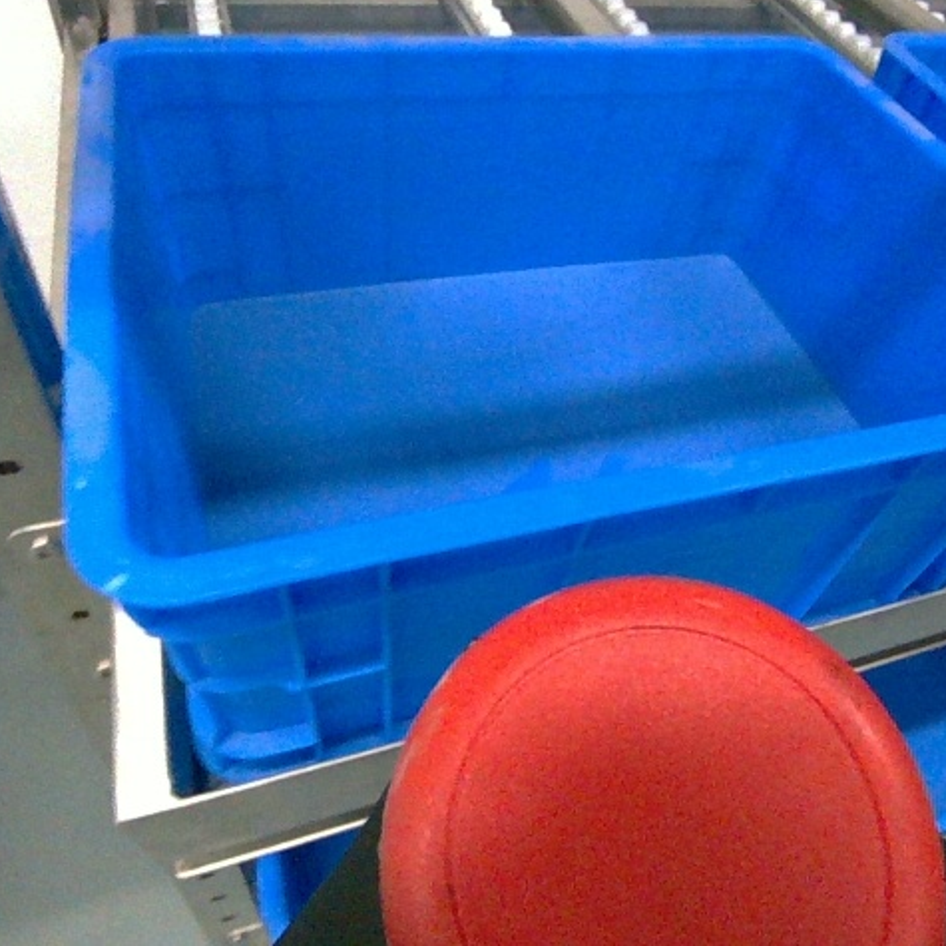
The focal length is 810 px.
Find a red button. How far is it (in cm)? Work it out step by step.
Position in the image: (664, 789)
Endpoints: (399, 761), (915, 761)
Span in the image = 915 - 399 = 516 px
True span ≈ 4.4 cm
Depth = focal length * true span / span in the image = 810 * 4.4 / 516 = 6.9 cm
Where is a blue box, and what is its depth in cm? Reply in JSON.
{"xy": [480, 528], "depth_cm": 23.7}
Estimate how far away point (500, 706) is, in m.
0.07
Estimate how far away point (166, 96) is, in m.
0.40
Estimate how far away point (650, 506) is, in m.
0.25
